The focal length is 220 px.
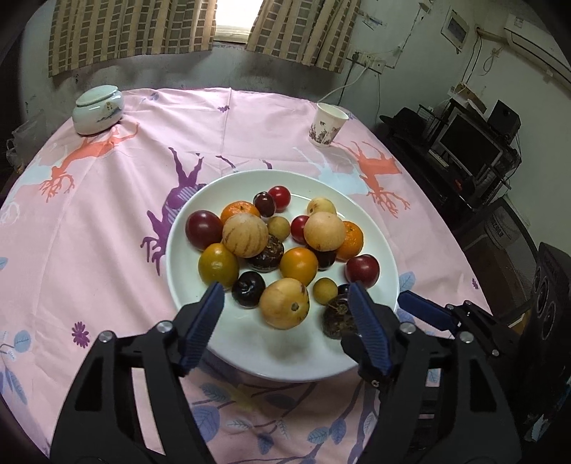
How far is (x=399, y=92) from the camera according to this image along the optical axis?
1058 mm

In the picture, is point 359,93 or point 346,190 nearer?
point 346,190

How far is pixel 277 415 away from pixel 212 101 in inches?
23.83

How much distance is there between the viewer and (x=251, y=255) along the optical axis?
0.191m

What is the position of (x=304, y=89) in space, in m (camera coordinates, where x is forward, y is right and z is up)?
(1.000, 0.103, 0.732)

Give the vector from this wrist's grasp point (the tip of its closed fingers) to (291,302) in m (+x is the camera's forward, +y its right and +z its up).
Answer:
(0.044, 0.005, -0.028)

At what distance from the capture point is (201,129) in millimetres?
385

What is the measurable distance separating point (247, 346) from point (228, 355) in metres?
0.029

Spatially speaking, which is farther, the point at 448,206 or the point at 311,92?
the point at 311,92

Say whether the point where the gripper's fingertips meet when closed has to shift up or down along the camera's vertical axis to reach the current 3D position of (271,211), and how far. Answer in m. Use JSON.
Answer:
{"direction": "up", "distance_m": 0.052}

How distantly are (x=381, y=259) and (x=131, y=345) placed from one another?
0.880ft

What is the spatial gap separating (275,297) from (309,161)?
0.949ft

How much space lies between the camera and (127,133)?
1.076 feet

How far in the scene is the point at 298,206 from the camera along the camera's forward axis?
0.296m

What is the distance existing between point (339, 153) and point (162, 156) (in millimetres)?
346

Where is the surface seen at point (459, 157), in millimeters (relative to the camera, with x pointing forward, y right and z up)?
(1046, 1140, 453)

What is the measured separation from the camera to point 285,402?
15.0 cm

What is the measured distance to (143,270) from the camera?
0.623 ft

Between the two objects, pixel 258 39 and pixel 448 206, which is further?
pixel 448 206

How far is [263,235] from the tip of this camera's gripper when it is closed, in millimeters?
69

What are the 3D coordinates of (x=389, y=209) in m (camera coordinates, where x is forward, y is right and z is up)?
(0.373, 0.193, 0.032)

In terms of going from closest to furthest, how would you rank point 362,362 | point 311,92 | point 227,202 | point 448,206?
point 362,362 < point 227,202 < point 448,206 < point 311,92

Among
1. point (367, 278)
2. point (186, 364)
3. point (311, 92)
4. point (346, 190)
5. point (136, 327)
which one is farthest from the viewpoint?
point (311, 92)

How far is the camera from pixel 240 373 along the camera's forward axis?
0.158 metres

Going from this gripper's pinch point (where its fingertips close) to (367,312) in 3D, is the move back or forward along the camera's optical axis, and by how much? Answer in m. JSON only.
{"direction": "back", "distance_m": 0.041}

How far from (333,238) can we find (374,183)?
0.806 feet

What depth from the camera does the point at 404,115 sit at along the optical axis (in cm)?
101.3
